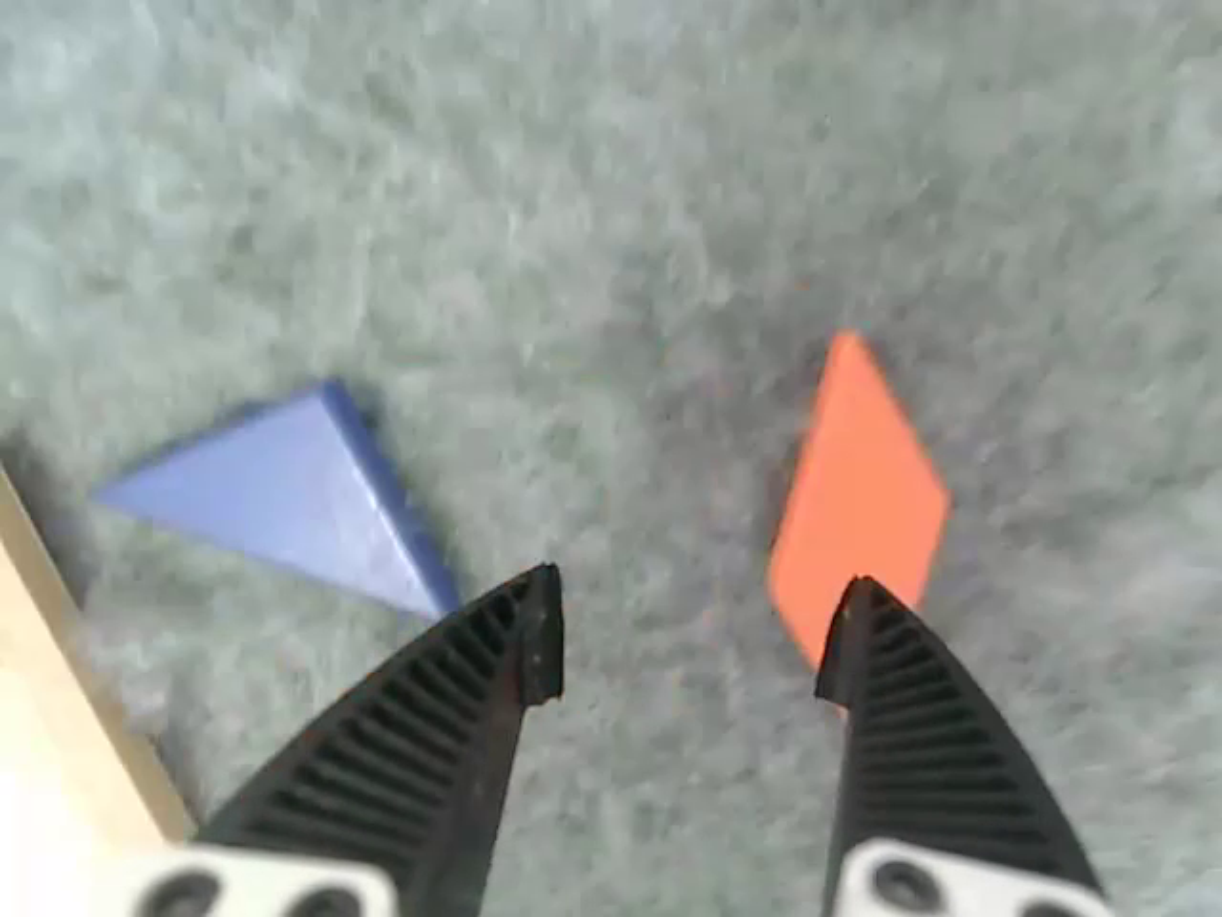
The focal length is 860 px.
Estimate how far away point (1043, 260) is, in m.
0.154
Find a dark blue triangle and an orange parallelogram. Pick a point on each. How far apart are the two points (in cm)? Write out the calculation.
Dark blue triangle: pixel (289, 493), depth ~ 14.6 cm
Orange parallelogram: pixel (860, 501), depth ~ 15.1 cm
Gap across the image ~ 9.8 cm
Depth gap = 15.1 - 14.6 = 0.5 cm
Total distance = sqrt(gap across the image**2 + depth gap**2) = sqrt(9.8**2 + 0.5**2) = 9.8 cm
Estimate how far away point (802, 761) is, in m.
0.166
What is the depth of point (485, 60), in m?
0.147
